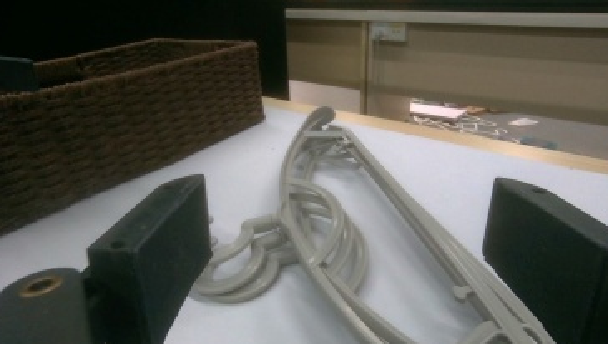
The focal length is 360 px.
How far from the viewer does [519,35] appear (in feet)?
4.529

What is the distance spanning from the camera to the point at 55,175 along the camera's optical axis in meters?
0.369

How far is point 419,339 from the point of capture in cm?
22.0

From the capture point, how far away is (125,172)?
16.63 inches

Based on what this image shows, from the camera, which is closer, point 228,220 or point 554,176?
point 228,220

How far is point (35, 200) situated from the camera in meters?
0.361

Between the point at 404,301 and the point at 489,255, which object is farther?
the point at 404,301

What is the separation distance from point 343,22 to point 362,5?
490 millimetres

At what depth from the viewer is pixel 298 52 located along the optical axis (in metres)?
2.080

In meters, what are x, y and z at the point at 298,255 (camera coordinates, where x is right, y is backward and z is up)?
(-0.004, -0.266, -0.061)

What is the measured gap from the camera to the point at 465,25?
1.484 m

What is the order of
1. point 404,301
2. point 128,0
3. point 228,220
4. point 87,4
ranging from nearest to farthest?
point 404,301, point 228,220, point 87,4, point 128,0

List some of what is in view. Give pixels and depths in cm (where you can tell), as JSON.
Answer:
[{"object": "basket", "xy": [103, 112], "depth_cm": 39.0}, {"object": "hangers", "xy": [336, 220]}]

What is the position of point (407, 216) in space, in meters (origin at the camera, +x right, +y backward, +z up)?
(0.091, -0.313, -0.039)

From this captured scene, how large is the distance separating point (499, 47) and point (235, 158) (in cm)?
140.1

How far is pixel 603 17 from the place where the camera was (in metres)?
1.167

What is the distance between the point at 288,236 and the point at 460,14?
1137 mm

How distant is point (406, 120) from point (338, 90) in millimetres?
503
